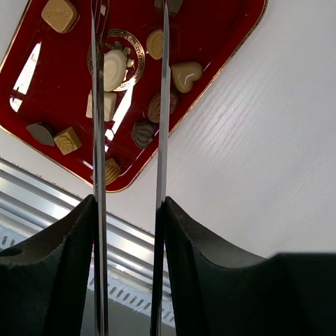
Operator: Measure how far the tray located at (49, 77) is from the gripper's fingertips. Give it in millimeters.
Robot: ~179 mm.
